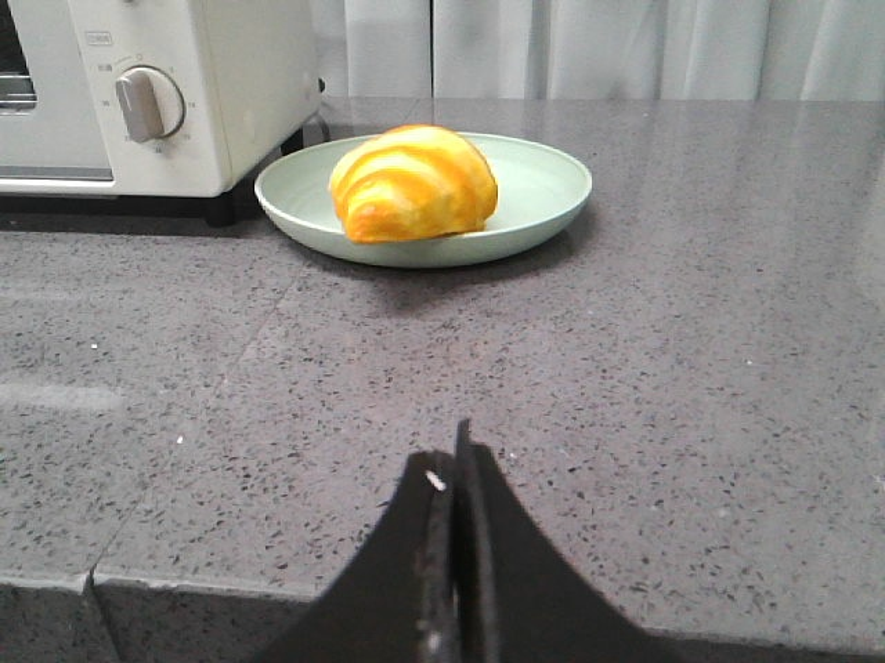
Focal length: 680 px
What's the depth to the bread? No need to be exact. Write numbers in words.
=> Thirty centimetres
open gripper how much for the bread? No need to be exact. Write numbers in words.
=> Eight centimetres
